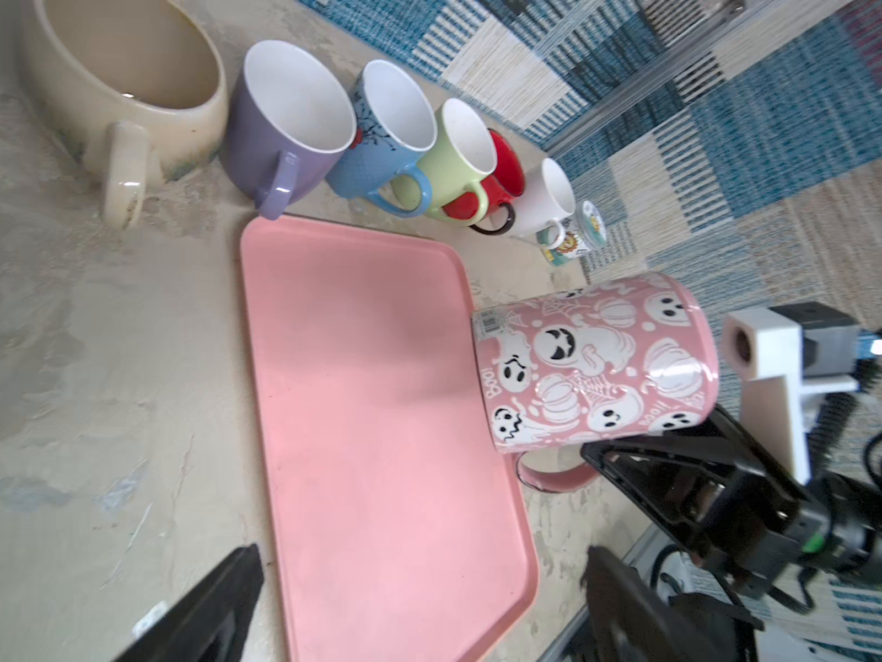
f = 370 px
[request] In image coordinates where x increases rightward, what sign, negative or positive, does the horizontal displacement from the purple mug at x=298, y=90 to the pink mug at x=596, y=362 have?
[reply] positive
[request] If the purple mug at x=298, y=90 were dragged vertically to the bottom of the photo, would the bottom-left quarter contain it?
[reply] yes
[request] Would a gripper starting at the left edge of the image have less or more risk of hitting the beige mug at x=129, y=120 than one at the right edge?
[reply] more
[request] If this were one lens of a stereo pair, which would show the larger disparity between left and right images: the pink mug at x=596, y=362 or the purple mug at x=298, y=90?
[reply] the pink mug
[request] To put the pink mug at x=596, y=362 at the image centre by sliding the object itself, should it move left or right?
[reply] left
